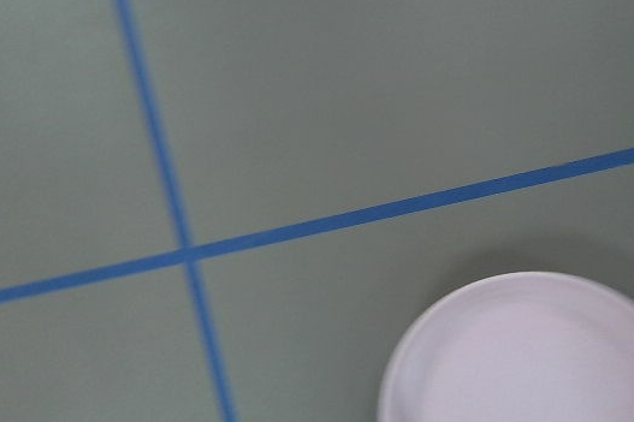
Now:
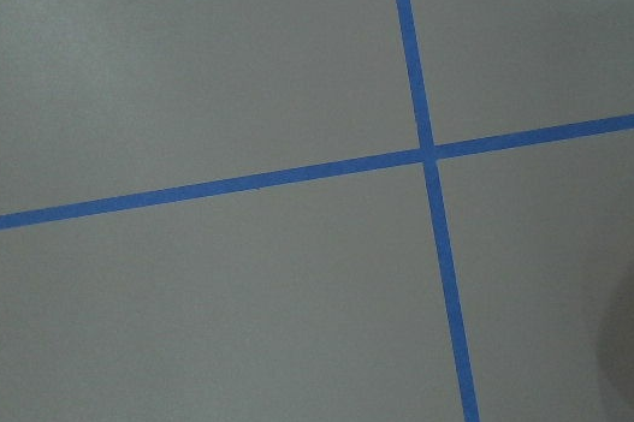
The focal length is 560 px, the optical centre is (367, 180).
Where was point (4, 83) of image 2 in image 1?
out of view
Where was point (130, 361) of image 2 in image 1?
out of view
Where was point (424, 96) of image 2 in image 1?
[180, 197]
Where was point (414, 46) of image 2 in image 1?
[167, 146]
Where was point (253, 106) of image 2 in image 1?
[18, 218]
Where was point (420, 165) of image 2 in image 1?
[182, 266]
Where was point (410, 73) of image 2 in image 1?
[165, 175]
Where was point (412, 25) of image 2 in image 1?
[163, 126]
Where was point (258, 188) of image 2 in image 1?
[30, 298]
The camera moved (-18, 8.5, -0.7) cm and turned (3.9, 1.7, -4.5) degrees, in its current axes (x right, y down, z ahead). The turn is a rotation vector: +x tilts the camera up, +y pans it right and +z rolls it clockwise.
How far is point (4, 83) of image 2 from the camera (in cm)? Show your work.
In image 1: out of view, so can't triangulate
Estimated depth: about 40.0 cm
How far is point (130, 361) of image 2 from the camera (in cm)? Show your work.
In image 1: out of view, so can't triangulate
Estimated depth: about 38.5 cm
